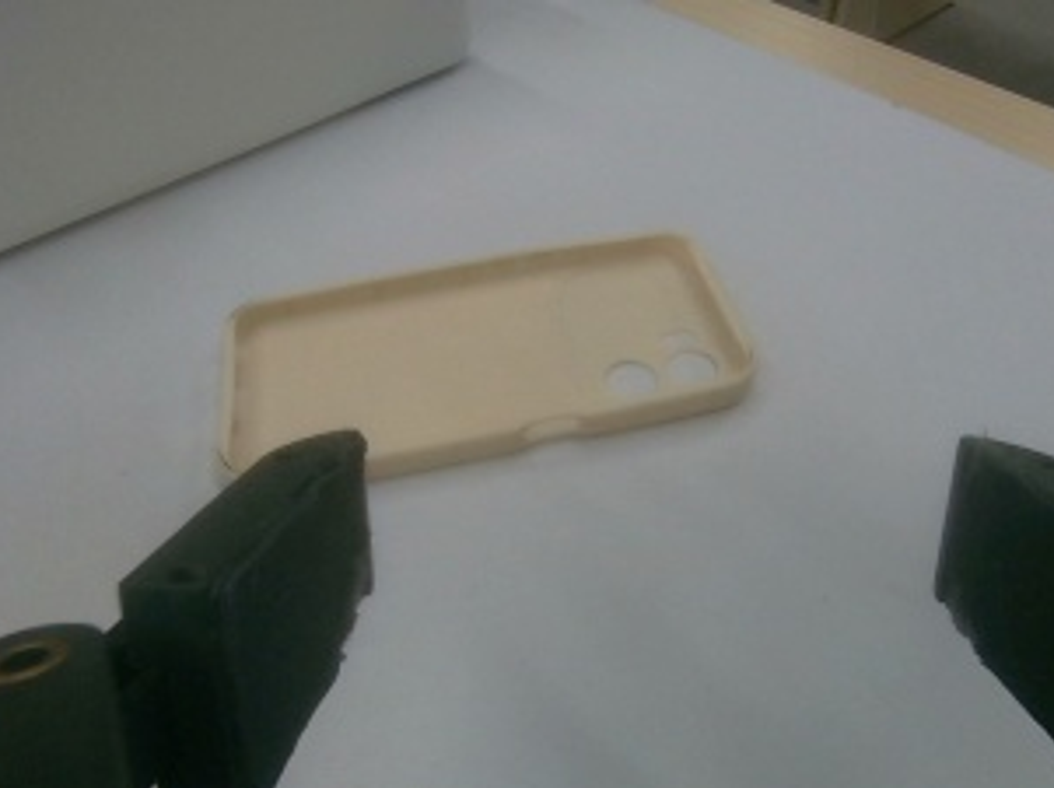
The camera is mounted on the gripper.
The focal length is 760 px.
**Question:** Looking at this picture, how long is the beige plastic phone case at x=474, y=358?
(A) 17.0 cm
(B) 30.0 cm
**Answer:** (A) 17.0 cm

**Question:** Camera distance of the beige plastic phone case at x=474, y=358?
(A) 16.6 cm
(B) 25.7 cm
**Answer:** (B) 25.7 cm

